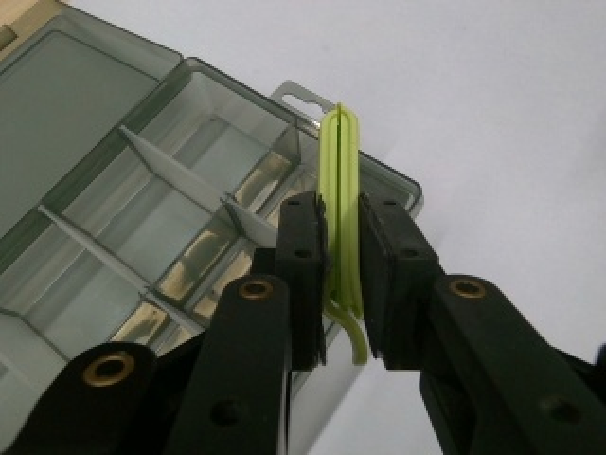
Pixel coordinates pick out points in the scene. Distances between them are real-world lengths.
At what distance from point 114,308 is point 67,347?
2.7cm

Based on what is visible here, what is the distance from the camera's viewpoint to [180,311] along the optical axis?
0.19 meters

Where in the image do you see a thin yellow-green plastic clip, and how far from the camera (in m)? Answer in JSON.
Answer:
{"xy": [341, 201], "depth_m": 0.094}

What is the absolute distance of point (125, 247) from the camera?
0.677ft

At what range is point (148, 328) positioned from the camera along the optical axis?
18.0cm

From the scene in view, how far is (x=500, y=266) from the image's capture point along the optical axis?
193 millimetres

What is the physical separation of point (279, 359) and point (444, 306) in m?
0.03

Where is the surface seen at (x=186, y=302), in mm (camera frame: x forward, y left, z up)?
(192, 54, -35)

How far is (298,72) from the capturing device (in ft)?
0.79

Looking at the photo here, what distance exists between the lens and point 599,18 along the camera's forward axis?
9.72 inches

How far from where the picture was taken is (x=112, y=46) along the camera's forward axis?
0.25m

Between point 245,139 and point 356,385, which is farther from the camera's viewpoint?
point 245,139

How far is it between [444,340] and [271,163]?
131 mm

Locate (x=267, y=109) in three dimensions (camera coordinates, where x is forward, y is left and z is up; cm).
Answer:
(19.0, 1.6, 5.5)

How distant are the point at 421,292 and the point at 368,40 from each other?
8.42 inches

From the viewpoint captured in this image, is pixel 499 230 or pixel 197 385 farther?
pixel 499 230

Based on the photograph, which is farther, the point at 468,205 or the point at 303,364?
the point at 468,205

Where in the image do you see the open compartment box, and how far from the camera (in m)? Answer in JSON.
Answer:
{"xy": [125, 217], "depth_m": 0.212}

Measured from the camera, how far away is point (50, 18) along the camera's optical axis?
0.26 metres
